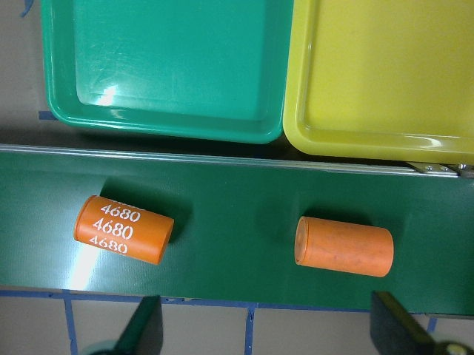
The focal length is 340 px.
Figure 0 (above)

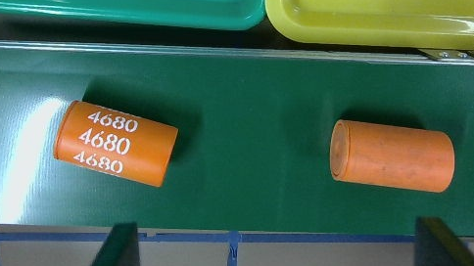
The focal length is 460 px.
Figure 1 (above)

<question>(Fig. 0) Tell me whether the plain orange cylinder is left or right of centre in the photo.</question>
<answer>Right</answer>
